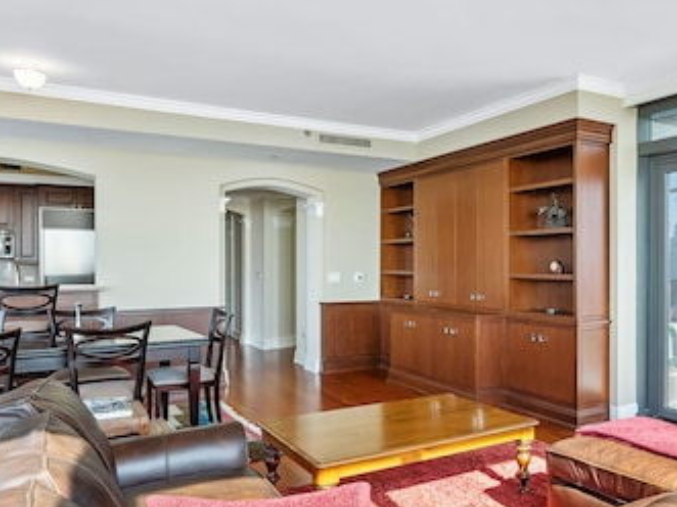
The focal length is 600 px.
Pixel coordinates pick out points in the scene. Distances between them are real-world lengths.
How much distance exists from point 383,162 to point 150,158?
7.72 ft

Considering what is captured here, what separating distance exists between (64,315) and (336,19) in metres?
2.55

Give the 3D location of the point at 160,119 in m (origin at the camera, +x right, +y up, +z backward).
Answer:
(-1.42, 1.09, -5.13)

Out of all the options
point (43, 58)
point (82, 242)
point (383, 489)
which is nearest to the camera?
point (383, 489)

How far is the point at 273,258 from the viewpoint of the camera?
889 cm

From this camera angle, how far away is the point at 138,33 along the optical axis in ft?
12.0

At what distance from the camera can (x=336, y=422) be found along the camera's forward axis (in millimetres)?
3142

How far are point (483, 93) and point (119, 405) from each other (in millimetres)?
3441

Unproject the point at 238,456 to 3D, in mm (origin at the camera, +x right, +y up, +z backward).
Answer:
(-385, -810, -2425)

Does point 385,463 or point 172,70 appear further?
point 172,70

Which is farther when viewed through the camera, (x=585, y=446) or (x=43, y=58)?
(x=43, y=58)

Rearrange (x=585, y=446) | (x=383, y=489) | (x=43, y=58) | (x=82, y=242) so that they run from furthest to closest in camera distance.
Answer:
(x=82, y=242) > (x=43, y=58) > (x=383, y=489) > (x=585, y=446)

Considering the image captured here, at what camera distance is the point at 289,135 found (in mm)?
5663

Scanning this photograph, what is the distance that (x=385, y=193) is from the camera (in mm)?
7158

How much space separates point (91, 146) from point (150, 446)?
13.8 ft

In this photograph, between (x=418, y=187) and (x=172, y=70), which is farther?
(x=418, y=187)

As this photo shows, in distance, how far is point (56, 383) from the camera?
2.28 meters

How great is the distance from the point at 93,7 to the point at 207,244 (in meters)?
3.36

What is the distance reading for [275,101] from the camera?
16.5ft

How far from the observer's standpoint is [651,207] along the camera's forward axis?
450 cm

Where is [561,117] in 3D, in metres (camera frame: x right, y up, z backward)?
(1.73, 1.05, -4.48)

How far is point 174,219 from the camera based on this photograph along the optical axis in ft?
20.9

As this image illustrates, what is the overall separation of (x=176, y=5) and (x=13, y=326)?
3243 mm
